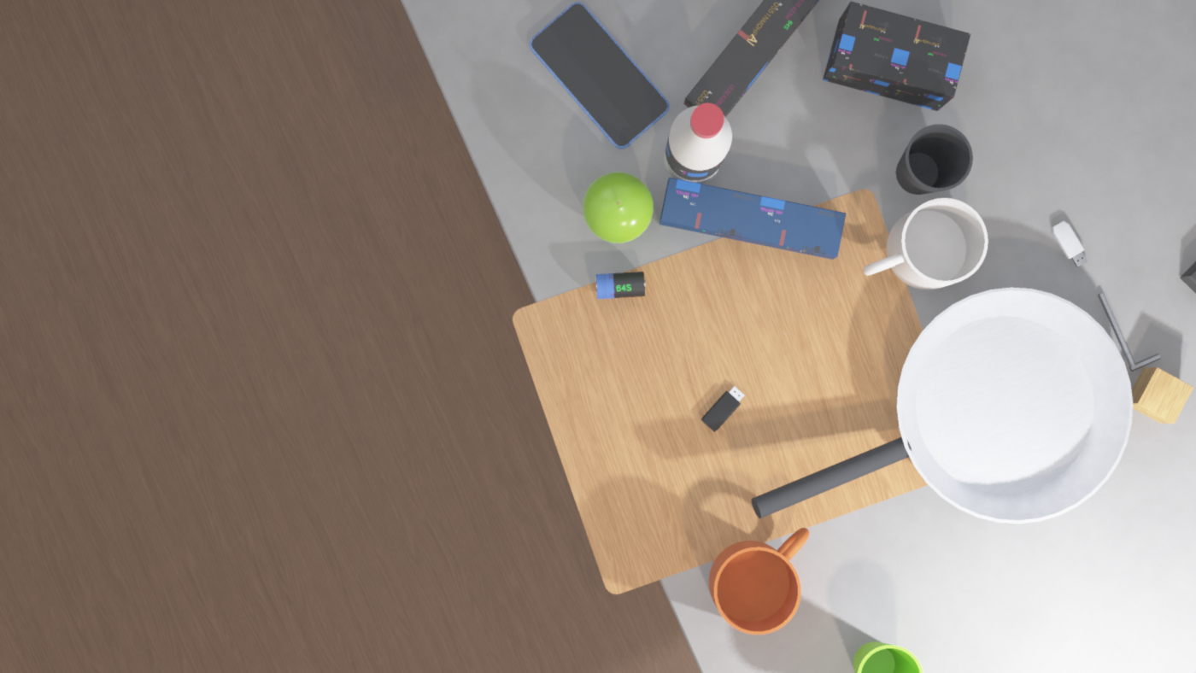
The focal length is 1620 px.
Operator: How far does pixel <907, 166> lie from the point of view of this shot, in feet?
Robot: 5.2
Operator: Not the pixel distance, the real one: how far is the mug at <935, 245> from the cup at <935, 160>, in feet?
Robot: 0.3
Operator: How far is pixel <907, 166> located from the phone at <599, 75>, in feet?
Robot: 1.1
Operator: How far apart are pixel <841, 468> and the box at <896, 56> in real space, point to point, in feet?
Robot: 1.4
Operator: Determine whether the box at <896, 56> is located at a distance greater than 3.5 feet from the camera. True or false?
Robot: True.
